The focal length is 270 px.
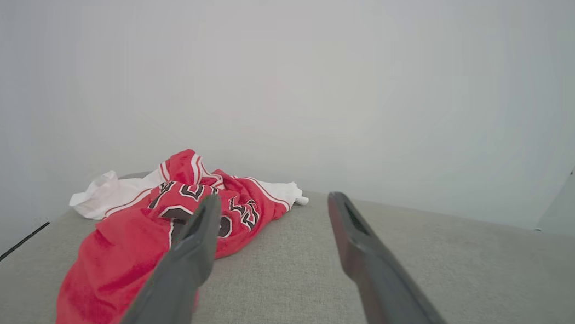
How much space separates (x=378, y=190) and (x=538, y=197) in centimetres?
42.0

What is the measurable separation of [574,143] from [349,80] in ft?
1.902

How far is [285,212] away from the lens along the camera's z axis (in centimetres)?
40.5

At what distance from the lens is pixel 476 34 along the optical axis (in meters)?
0.556

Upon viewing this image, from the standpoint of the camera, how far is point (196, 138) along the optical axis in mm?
628

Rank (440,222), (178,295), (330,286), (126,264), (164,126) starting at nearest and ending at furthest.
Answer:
(178,295), (126,264), (330,286), (440,222), (164,126)

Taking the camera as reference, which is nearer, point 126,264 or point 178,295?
point 178,295

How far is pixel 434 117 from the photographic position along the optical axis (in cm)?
61.8

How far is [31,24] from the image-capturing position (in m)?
0.532

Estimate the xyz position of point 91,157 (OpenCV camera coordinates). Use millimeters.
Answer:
(-489, -12, 644)

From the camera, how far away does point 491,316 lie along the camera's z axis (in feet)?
0.940

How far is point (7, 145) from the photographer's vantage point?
621 mm

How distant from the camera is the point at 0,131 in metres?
0.593

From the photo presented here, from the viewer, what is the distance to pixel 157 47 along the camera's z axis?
1.811 feet

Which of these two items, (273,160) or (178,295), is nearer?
(178,295)

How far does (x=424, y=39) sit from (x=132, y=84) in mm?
629

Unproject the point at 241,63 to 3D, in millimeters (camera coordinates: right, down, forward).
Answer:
(-98, -208, 567)

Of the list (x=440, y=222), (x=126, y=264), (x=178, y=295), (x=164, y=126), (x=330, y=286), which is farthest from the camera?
(x=164, y=126)

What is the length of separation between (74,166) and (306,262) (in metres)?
0.662

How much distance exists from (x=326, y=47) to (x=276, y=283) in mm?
463

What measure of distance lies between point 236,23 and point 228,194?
1.191 ft

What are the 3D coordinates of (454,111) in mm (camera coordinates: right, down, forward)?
(374, -114, 614)
